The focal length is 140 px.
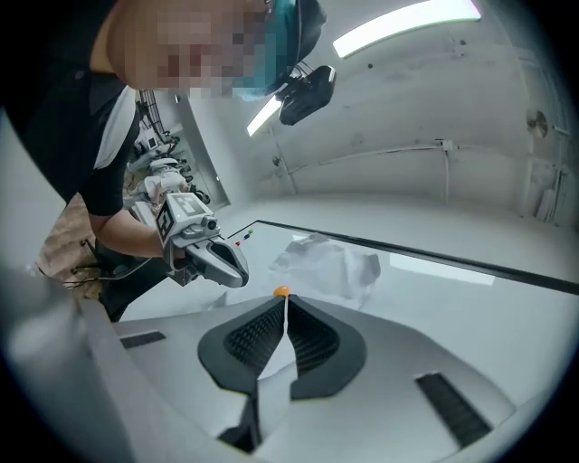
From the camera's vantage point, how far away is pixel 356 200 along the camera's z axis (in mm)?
1448

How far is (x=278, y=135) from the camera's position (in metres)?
2.240

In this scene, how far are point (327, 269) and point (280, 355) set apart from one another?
15.4 cm

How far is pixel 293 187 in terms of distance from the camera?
2.536 metres

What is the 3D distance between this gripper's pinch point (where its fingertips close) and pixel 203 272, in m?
0.164

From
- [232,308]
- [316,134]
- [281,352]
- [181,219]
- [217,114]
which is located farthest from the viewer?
[217,114]

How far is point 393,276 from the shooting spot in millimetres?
170

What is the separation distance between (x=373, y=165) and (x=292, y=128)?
146.7 centimetres

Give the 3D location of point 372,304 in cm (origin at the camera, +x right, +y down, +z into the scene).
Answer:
(10.9, 9.5, 15.1)

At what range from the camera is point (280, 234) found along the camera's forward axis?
0.471 meters

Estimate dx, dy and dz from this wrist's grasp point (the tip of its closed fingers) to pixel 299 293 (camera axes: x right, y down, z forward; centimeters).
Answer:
(2.5, 5.0, 10.9)

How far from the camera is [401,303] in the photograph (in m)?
0.133

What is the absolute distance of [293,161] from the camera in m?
2.357

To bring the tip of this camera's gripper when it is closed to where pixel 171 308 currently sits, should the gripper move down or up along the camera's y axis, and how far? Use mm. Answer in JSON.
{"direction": "down", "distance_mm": 178}

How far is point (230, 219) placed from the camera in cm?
277.0

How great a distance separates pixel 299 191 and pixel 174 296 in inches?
96.87

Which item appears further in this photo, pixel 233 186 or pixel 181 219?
pixel 233 186

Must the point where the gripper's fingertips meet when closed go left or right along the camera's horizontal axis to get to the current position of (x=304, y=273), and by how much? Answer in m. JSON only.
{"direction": "right", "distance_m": 0.036}

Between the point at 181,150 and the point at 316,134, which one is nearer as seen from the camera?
the point at 316,134

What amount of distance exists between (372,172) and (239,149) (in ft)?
10.927

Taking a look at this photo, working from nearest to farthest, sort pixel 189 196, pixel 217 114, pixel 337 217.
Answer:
pixel 189 196 → pixel 337 217 → pixel 217 114

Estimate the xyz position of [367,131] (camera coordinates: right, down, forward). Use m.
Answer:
(0.900, -1.153, 1.233)

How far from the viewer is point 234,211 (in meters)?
3.438

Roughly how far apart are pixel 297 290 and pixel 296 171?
7.882 ft

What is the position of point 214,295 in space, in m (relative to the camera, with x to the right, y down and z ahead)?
(-0.184, 0.157, 0.296)

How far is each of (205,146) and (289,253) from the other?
12.991 feet

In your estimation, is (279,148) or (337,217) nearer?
(337,217)
